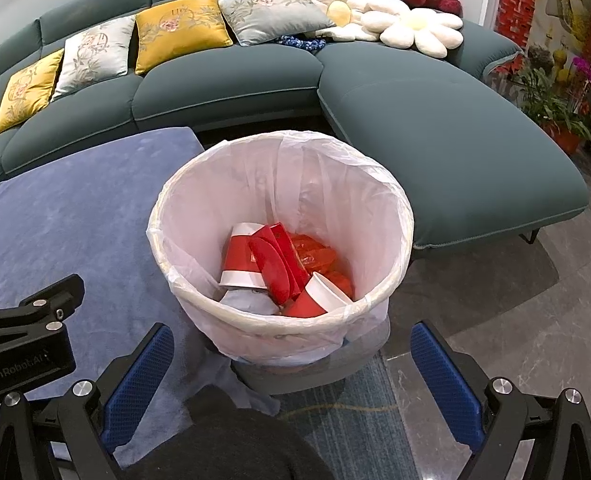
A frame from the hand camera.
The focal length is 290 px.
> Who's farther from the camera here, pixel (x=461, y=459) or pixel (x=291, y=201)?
pixel (x=461, y=459)
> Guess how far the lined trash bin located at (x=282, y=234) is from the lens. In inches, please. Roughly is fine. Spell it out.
fourteen inches
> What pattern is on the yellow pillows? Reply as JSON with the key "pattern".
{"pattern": "floral"}
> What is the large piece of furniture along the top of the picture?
A sectional sofa
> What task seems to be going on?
Handling household trash
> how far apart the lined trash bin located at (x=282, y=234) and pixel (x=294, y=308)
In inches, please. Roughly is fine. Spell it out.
four inches
